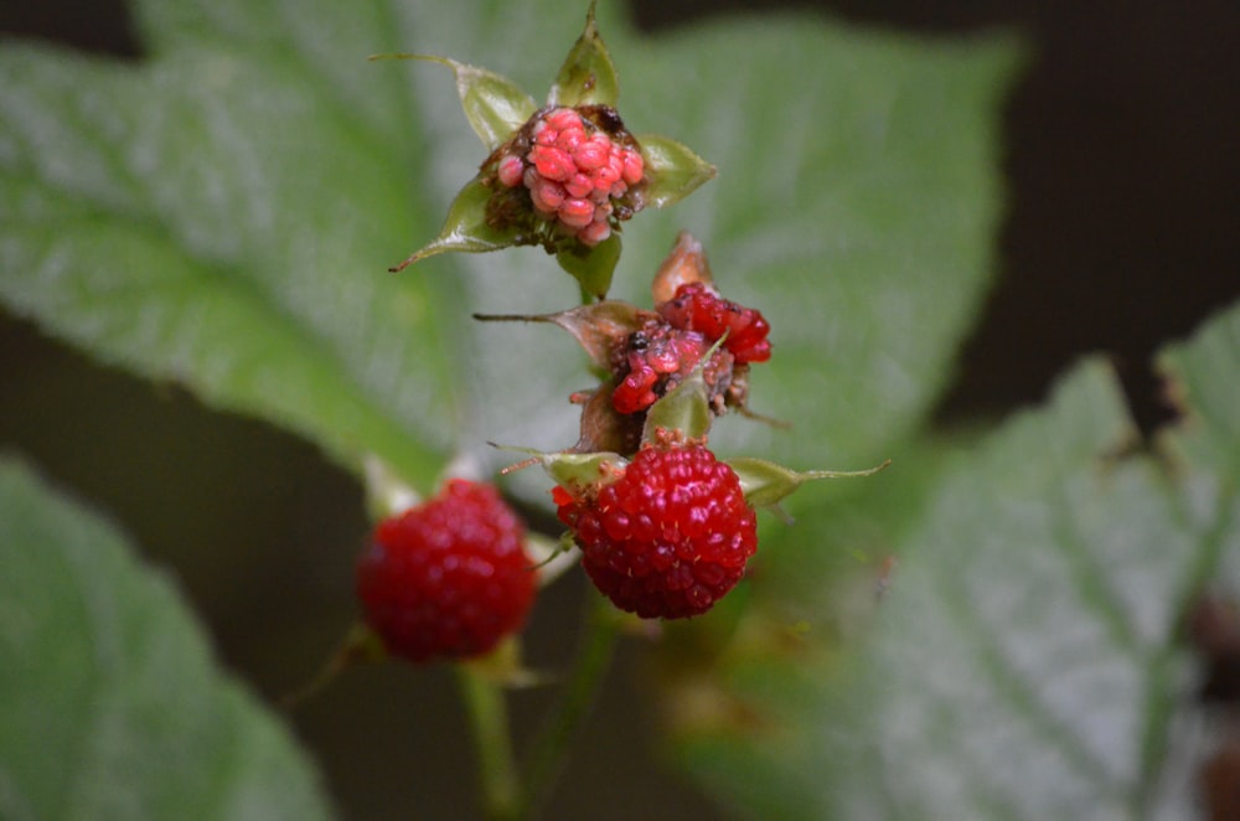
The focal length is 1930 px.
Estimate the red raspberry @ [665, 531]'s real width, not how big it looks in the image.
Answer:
1.4 centimetres.
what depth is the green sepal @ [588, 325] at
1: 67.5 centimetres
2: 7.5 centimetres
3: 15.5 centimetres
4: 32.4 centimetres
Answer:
3
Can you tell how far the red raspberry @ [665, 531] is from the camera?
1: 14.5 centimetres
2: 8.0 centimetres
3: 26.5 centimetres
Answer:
1
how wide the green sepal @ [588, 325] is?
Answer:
0.5 centimetres.
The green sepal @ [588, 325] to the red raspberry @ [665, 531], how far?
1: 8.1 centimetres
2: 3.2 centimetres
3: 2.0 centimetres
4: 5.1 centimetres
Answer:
3
